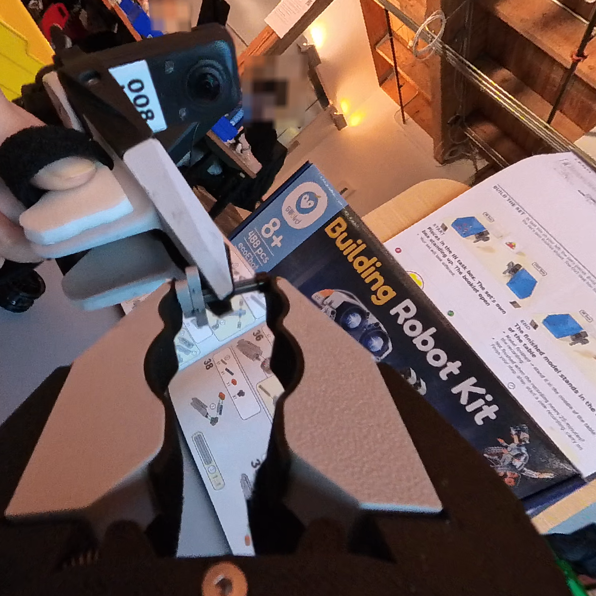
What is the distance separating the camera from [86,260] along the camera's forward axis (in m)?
0.16

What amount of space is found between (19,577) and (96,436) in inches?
0.97

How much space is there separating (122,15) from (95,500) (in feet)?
10.09

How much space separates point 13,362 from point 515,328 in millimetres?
446

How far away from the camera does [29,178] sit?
0.429 feet

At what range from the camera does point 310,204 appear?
1.257ft

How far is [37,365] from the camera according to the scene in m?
0.24

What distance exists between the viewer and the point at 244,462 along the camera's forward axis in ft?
1.00

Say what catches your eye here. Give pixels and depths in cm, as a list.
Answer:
- kit box [411,332]: 32.6 cm
- printed sheet [573,291]: 44.6 cm

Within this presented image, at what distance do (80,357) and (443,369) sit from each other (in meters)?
0.28

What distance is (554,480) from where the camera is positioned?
278mm

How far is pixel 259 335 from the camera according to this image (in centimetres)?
35.7

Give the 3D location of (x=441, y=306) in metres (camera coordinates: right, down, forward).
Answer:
(0.143, 0.011, 0.445)

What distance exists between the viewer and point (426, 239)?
1.538 ft

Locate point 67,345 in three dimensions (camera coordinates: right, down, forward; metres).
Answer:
(-0.177, 0.037, 0.271)
